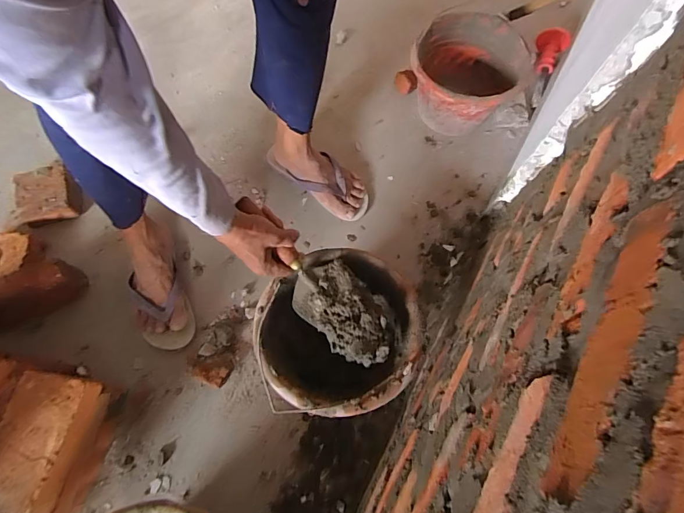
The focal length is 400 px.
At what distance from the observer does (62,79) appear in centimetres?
29.6

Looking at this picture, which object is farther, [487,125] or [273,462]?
[487,125]

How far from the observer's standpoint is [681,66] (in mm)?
337

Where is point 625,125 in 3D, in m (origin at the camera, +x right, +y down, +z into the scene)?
(0.287, -0.132, 0.403)

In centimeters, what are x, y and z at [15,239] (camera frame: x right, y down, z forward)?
(-61.8, -3.2, 75.2)

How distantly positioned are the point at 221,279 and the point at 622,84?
698mm

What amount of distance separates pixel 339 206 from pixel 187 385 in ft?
1.47

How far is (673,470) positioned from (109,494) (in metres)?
0.77

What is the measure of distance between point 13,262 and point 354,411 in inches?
26.62

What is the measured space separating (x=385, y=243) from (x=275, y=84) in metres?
0.37

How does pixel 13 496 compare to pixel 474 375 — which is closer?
pixel 474 375

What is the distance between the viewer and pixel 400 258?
0.82m

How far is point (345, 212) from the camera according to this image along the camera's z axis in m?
0.83

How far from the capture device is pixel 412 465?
47.7 centimetres

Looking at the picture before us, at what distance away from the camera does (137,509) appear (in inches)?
19.76

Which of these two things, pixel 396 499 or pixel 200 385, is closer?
pixel 396 499

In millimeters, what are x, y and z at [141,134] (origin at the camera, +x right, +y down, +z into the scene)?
(-185, -113, 366)

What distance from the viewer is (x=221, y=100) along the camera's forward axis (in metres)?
0.95

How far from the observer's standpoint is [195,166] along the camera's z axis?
436mm

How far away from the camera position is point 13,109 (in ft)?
3.05

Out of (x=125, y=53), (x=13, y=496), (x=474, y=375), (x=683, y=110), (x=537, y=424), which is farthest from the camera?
(x=13, y=496)

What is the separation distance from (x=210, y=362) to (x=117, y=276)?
10.56 inches

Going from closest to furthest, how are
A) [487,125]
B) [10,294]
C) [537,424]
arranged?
[537,424] → [10,294] → [487,125]
